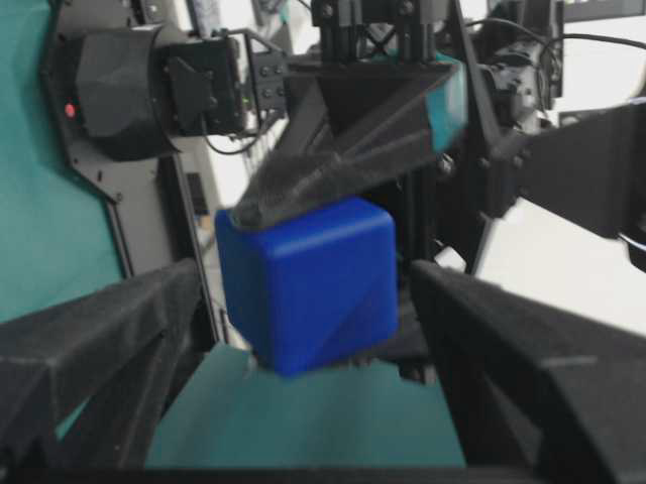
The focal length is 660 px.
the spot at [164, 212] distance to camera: 743 millimetres
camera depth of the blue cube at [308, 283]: 167 millimetres
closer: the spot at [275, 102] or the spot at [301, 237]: The spot at [301, 237]
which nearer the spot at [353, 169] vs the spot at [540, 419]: The spot at [540, 419]
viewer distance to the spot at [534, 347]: 95 millimetres
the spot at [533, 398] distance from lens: 92 millimetres
